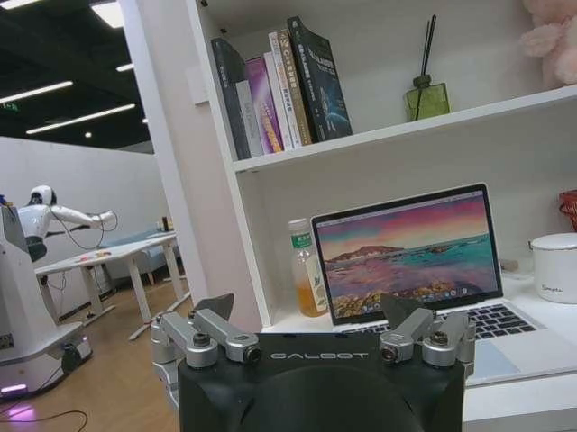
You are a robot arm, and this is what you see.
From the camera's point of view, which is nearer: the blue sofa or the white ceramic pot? The white ceramic pot
